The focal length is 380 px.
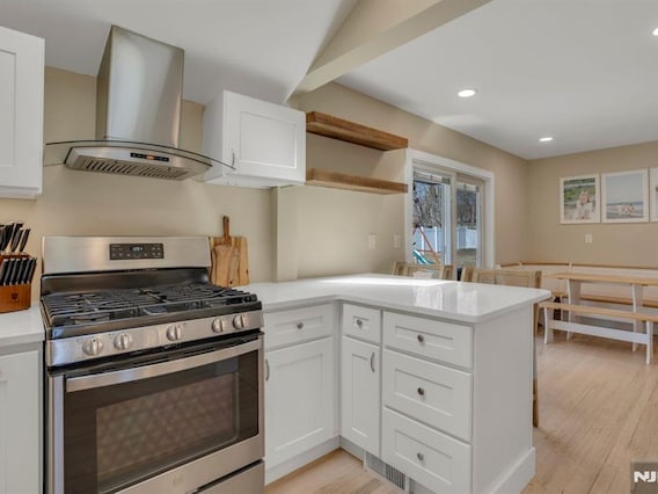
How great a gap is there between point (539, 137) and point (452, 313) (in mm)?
3798

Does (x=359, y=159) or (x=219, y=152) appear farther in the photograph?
(x=359, y=159)

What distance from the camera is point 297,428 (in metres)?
1.89

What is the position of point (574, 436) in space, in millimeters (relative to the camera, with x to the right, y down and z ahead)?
(1487, 1148, 2274)

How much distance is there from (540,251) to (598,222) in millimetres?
810

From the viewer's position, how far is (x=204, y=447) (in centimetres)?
149

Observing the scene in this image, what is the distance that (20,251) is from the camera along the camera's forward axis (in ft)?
5.21

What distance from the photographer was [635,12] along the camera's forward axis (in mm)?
1991

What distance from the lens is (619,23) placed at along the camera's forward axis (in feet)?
6.90

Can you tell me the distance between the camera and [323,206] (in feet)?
9.27

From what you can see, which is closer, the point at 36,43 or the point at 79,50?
the point at 36,43

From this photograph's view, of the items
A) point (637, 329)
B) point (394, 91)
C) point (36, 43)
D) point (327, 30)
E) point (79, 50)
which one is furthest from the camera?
point (637, 329)

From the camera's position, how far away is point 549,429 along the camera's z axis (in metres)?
2.37

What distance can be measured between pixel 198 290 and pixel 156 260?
0.35 metres

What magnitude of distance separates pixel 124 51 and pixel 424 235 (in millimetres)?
2918

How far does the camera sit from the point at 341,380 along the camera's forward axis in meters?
2.05

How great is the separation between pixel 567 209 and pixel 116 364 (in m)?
5.78

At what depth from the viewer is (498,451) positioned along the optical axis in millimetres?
1646

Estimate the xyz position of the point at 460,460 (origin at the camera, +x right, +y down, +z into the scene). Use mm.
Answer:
(531, 861, 1517)

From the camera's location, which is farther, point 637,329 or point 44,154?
point 637,329

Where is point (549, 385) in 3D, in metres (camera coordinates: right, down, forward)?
(1.80, 1.13, 3.07)

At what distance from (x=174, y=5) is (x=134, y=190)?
0.90 metres

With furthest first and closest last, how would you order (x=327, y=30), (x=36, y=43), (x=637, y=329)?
(x=637, y=329) → (x=327, y=30) → (x=36, y=43)
